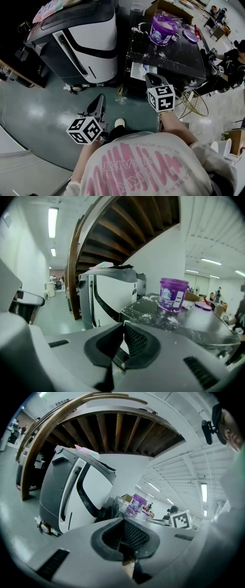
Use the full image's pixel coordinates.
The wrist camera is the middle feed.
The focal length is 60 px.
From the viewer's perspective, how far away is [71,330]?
956mm

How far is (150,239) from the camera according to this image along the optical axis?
3.764ft

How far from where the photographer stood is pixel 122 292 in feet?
1.647

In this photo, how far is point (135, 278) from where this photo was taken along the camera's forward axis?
647 millimetres

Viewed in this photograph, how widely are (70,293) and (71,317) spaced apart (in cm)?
66.1

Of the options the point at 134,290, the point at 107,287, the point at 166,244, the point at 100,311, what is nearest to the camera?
the point at 107,287

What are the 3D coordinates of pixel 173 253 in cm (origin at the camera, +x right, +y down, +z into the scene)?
(116.2, -93.3, 102.6)

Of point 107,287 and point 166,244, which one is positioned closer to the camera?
point 107,287

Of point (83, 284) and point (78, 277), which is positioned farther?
point (78, 277)

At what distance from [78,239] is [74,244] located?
14.3 centimetres

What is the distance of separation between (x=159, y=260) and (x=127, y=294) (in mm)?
1360

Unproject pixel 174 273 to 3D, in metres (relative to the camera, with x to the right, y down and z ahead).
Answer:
(1.223, -0.462, 1.149)

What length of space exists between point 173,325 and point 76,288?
5.248 ft

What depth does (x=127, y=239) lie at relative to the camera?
101.3 cm

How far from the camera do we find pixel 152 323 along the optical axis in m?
0.193

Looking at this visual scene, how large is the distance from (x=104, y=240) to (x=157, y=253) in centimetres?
122.5

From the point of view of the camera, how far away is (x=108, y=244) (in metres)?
0.991

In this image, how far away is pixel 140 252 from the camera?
1423 mm

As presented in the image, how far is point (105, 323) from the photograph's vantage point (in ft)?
1.816

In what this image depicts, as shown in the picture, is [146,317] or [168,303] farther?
[168,303]

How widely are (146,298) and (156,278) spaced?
124.7cm

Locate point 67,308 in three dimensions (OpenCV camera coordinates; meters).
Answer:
(-1.759, 0.463, 1.591)

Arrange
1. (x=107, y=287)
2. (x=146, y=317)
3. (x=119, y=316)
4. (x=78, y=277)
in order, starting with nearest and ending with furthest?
(x=146, y=317)
(x=119, y=316)
(x=107, y=287)
(x=78, y=277)
